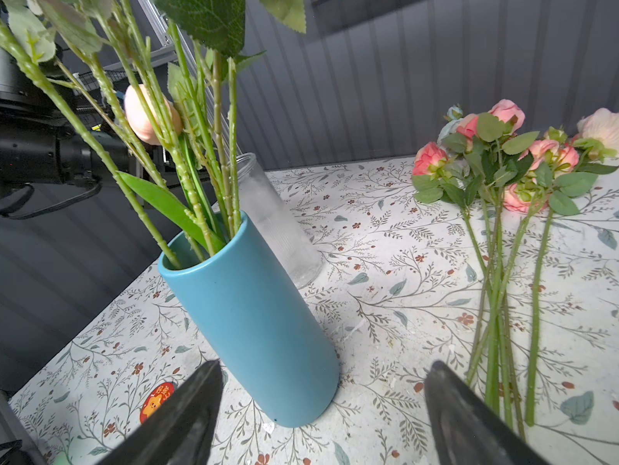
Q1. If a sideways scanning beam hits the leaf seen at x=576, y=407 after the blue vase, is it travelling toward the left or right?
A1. right

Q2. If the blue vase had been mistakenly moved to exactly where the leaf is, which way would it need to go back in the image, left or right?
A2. left

